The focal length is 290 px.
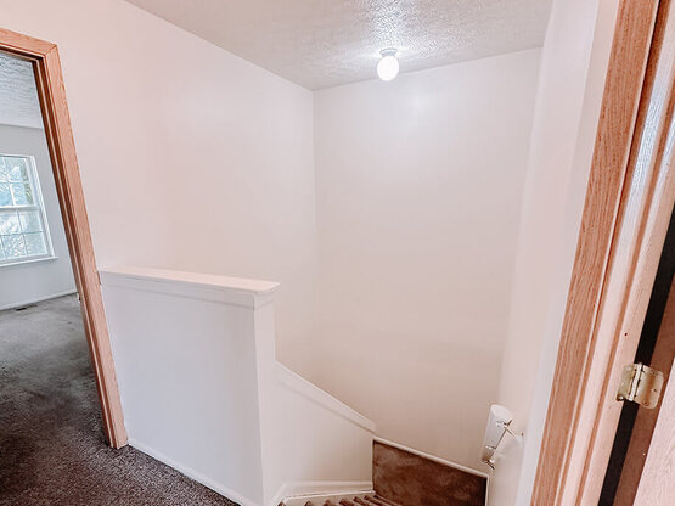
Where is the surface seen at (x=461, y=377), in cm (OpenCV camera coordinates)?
(116, 116, 274)

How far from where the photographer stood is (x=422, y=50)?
2153 millimetres

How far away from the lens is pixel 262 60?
2.28m

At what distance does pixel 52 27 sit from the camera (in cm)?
134

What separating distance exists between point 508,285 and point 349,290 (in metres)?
1.49

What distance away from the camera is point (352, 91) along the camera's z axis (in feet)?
9.14

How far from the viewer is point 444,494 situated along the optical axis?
2.71 meters

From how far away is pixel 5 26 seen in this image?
4.00 feet

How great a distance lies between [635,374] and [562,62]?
1156mm

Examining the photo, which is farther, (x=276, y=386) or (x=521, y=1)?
(x=521, y=1)

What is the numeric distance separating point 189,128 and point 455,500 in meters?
3.74

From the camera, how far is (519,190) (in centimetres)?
231

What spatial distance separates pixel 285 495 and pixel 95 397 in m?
1.67

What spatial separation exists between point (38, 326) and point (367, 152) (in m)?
4.37

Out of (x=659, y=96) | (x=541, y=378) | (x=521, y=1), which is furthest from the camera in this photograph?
(x=521, y=1)

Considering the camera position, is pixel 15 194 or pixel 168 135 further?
pixel 15 194

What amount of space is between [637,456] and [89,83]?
2449 millimetres

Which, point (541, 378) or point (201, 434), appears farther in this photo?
point (201, 434)

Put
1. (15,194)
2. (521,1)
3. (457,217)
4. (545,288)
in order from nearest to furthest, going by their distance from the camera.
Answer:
(545,288) → (521,1) → (457,217) → (15,194)

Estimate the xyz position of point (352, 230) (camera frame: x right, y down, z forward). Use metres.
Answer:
(0.15, -0.23, 3.06)

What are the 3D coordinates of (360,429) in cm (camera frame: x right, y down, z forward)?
(19, 145, 242)

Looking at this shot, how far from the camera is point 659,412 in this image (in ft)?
2.00

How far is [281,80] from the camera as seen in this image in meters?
2.63
